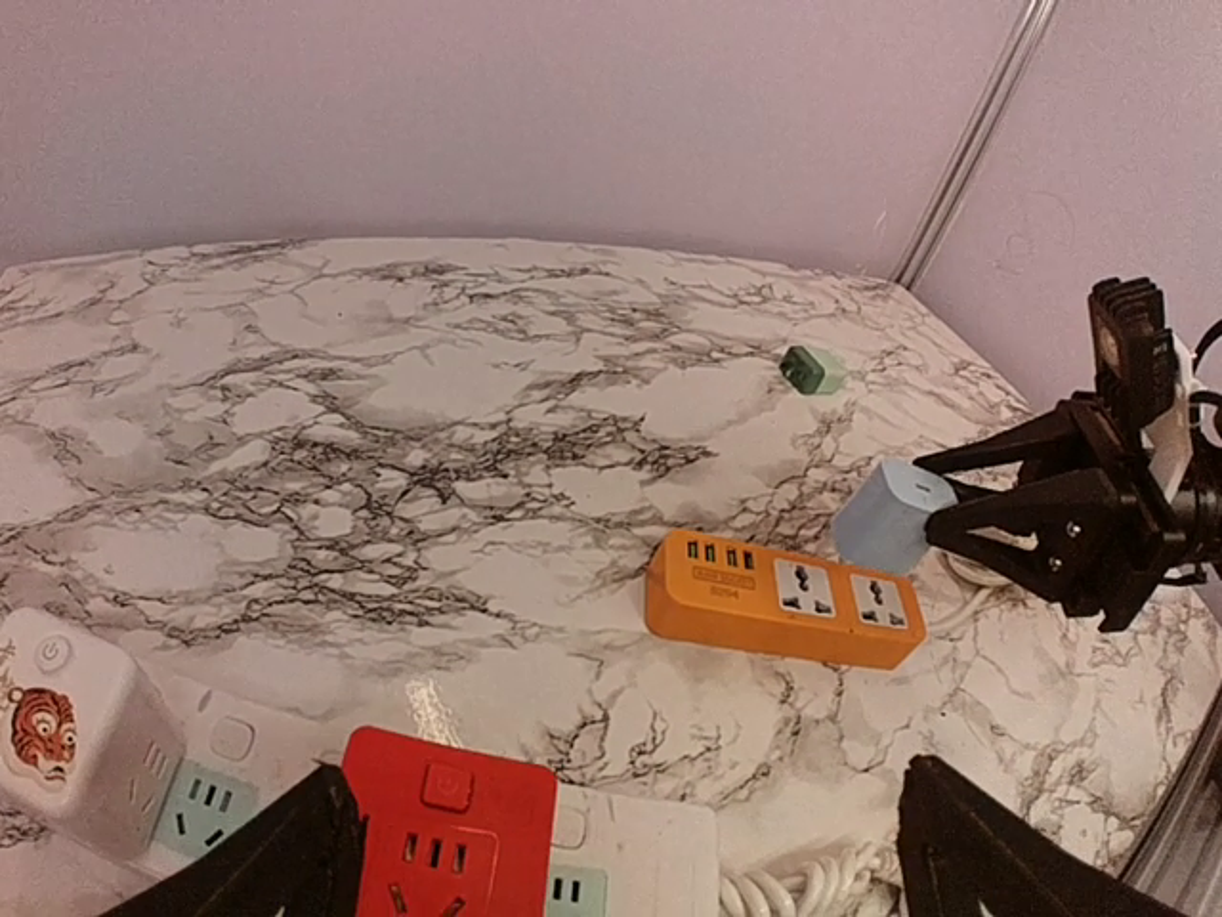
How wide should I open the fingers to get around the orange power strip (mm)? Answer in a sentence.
The estimated width of the orange power strip is 55 mm.
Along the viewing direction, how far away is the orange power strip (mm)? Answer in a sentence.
In camera coordinates, the orange power strip has a depth of 310 mm.
